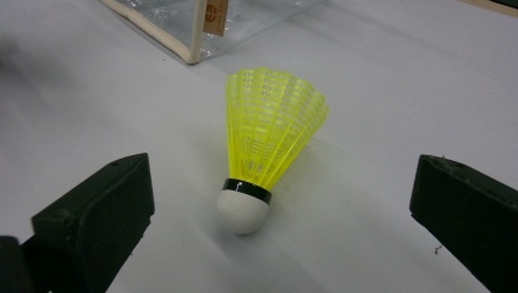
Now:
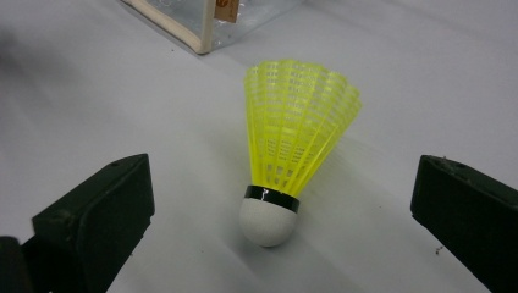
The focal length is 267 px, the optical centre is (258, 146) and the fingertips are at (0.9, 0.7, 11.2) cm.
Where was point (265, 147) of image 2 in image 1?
[241, 144]
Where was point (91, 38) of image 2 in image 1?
[89, 47]
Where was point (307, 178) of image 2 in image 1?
[278, 173]
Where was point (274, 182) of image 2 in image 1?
[248, 175]
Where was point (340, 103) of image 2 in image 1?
[307, 106]
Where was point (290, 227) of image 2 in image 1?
[261, 216]
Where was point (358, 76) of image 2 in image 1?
[334, 86]
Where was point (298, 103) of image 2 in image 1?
[270, 105]
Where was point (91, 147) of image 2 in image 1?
[86, 147]
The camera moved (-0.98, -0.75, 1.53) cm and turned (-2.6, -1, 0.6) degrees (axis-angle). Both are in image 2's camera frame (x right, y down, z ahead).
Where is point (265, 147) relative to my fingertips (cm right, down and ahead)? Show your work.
Same point in image 1: (241, 144)
Lens distortion: small
With the camera's turn undone = (241, 144) rotated by (2.6, 1, -0.6) degrees = (246, 132)
Parallax in x = 246 - 265 = -19 px
Pixels from centre = 246 - 258 = -12 px
Depth = (focal length * move right - pixels from centre * move ahead) / parallax = (267 * (-0.98) - (-12) * 1.53) / (-19) = (-261.66 - (-18.36)) / (-19) = -243.3 / (-19) = 12.8 cm
Right of the camera = (x - centre x) * depth / focal length = (265 - 258) * 12.8 / 267 = 0.3 cm
Down from the camera = (y - centre y) * depth / focal length = (147 - 146) * 12.8 / 267 = 0.0 cm
From the fingertips = (right, down, depth) - fingertips = (0.3, 0.0, 12.8) - (0.9, 0.7, 11.2) = (-0.6, -0.7, 1.6) cm
Between the fingers? no
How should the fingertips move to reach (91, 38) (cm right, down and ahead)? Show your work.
Same point in image 1: (89, 47)
Lens distortion: small
With the camera's turn undone = (89, 47) rotated by (2.6, 1, -0.6) degrees = (91, 36)
Parallax in y = 36 - 38 = -2 px, too small to triangulate
Depth ~ 23.1 cm
Right of the camera ~ -14.7 cm
Down from the camera ~ -9.4 cm
From the fingertips = (right, down, depth) - fingertips = (-14.7, -9.4, 23.1) - (0.9, 0.7, 11.2) = (-15.6, -10.1, 11.9) cm
Between the fingers? no
